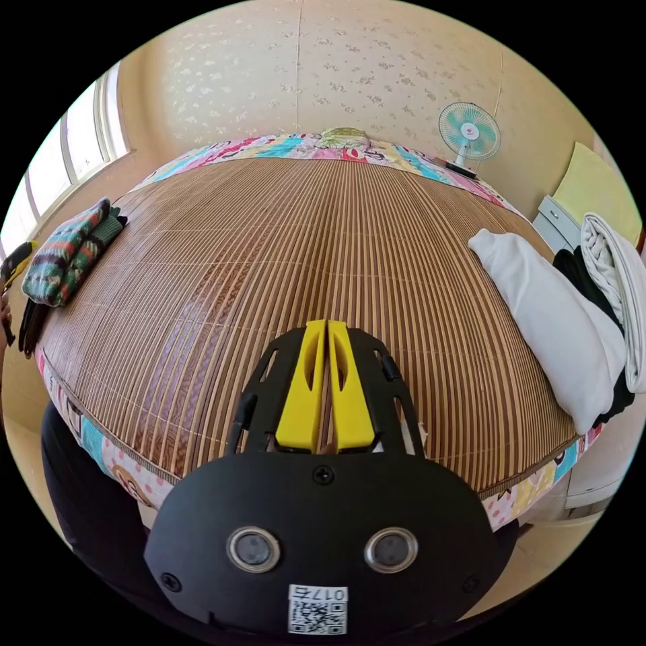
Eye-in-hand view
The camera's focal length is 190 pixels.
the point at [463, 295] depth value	0.222 metres
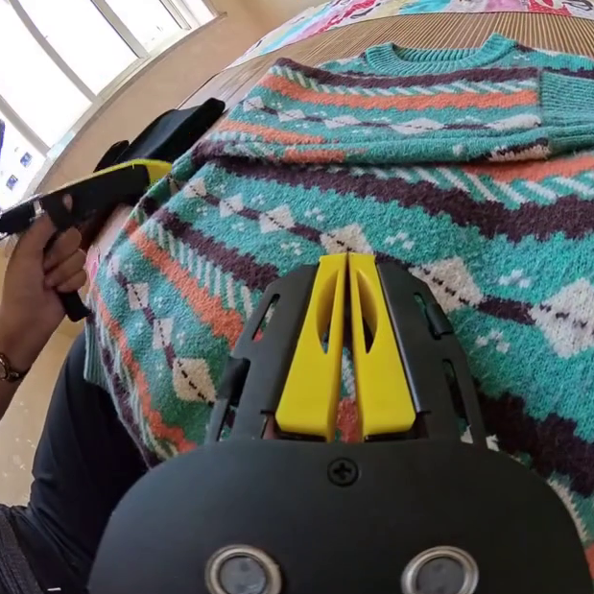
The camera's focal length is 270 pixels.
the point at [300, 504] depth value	0.044 metres
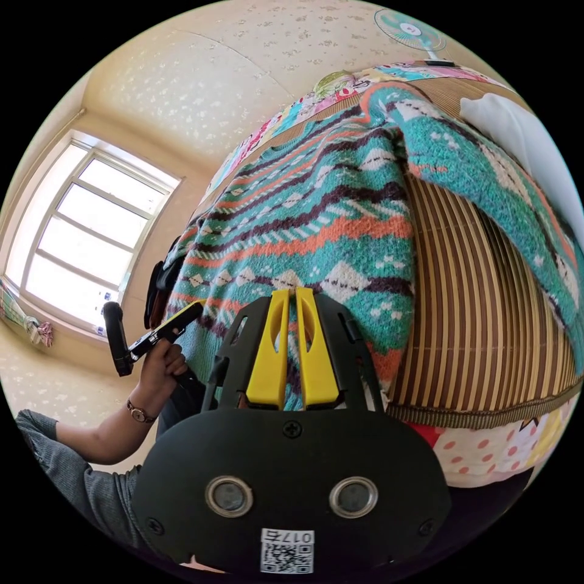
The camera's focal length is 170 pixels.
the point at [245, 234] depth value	0.316 metres
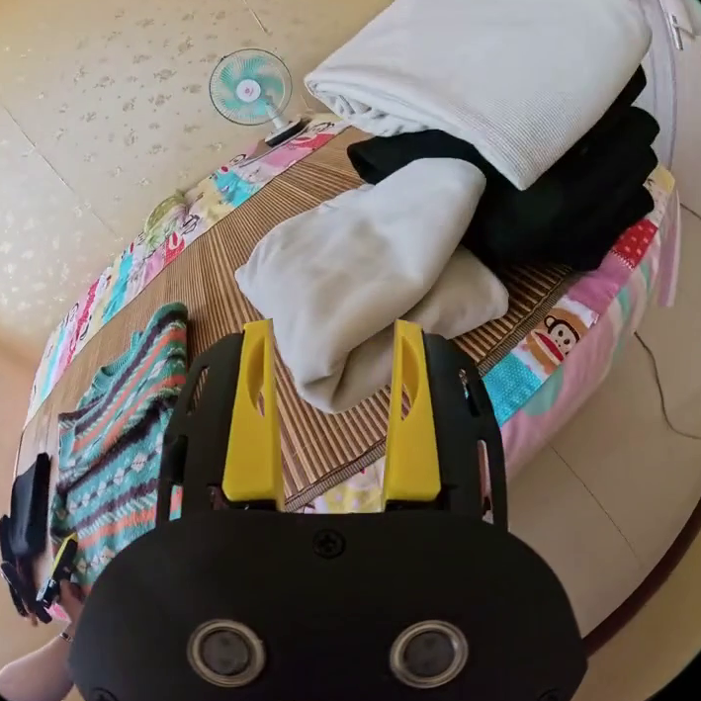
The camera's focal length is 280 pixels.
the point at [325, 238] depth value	0.327 metres
